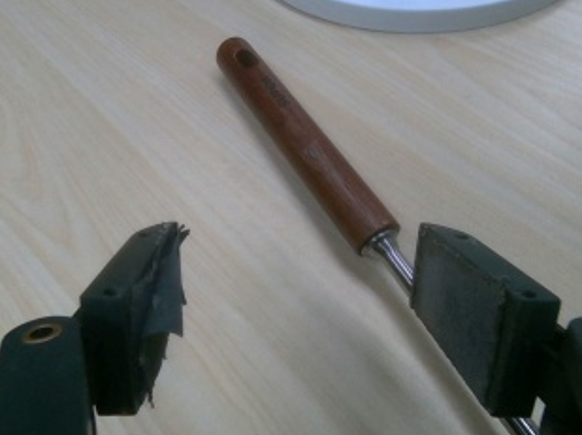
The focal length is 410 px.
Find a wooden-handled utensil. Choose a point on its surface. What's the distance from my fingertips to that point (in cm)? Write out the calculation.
Where the fingertips would meet: pixel (291, 245), depth ≈ 11.2 cm
Wooden-handled utensil: pixel (304, 142), depth ≈ 15.5 cm
Forward = object depth - fingertip depth = 15.5 - 11.2 = 4.3 cm
Right of the fingertips ≈ 0.8 cm
Down from the fingertips ≈ -3.7 cm
Straight-line distance = √(forward² + right² + down²) = √(4.3² + 0.8² + (-3.7)²) = 5.7 cm
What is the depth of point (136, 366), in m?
0.071
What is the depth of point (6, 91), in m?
0.219
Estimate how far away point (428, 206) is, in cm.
15.7
